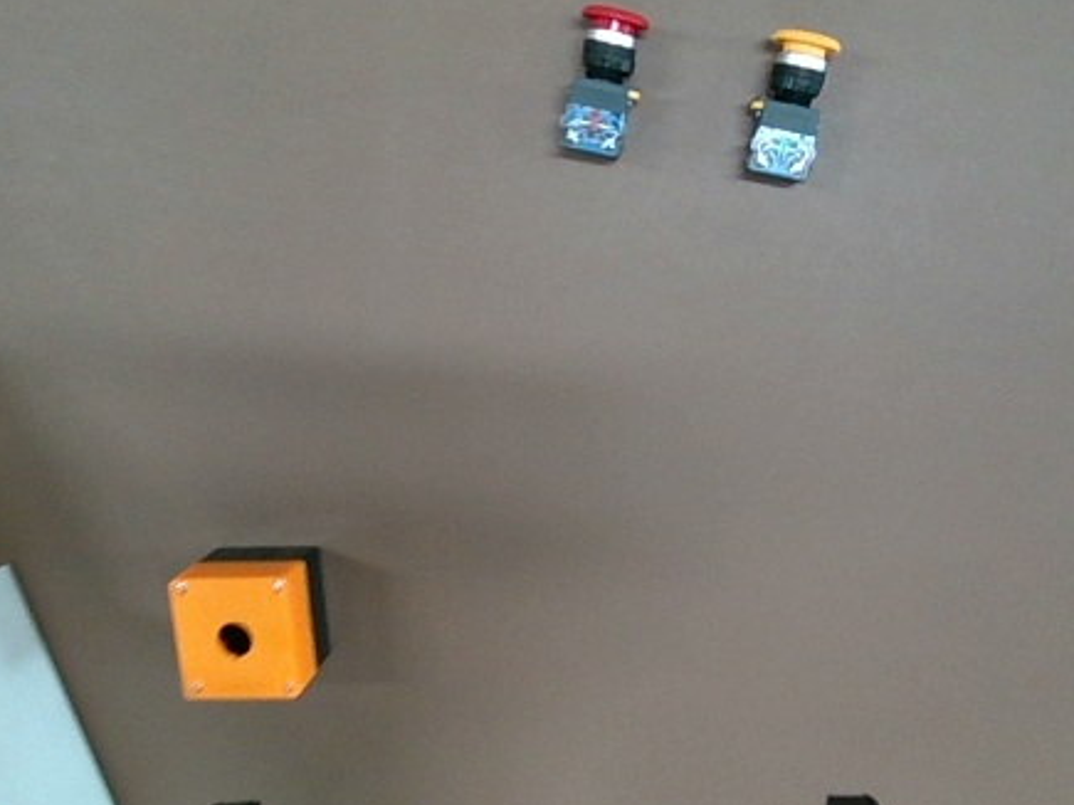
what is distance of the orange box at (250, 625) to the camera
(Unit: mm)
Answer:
570 mm
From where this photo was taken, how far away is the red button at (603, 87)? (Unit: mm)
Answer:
527 mm
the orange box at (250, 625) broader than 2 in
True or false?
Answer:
true
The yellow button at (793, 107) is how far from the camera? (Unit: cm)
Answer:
52.8 cm
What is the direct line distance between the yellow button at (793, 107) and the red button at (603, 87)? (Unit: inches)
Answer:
4.2 in
